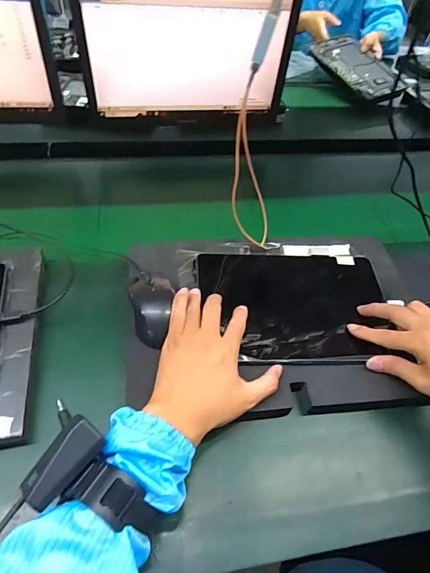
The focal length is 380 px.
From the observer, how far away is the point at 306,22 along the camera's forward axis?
108.4 cm

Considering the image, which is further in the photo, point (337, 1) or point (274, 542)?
point (337, 1)

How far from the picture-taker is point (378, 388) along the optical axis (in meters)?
0.45

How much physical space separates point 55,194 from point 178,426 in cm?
62.0

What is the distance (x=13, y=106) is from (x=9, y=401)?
1.731 ft

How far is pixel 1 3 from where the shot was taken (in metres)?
0.55

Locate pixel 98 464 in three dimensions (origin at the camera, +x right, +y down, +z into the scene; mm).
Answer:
(-99, 151, 321)

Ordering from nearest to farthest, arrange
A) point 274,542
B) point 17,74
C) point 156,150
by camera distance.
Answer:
1. point 274,542
2. point 17,74
3. point 156,150

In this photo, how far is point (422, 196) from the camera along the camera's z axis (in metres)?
1.63

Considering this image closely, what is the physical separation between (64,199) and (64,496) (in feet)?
2.10

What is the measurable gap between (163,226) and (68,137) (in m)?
0.28

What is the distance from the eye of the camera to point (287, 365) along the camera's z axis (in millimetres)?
444

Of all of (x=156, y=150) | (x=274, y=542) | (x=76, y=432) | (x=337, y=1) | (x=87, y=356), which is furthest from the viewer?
(x=337, y=1)

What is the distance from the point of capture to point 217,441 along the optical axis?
0.43 m

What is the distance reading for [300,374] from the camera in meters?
0.44

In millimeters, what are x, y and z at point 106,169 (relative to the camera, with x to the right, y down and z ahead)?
(-232, -250, 805)

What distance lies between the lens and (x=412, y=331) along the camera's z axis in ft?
1.39

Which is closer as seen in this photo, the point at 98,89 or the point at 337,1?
the point at 98,89

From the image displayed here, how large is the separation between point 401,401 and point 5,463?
433mm

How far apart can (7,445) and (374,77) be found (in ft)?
3.68

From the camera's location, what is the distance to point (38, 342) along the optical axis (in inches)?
17.85

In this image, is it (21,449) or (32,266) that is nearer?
(21,449)

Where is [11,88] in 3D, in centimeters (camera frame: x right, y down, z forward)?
(-34.4, -33.5, 63.9)
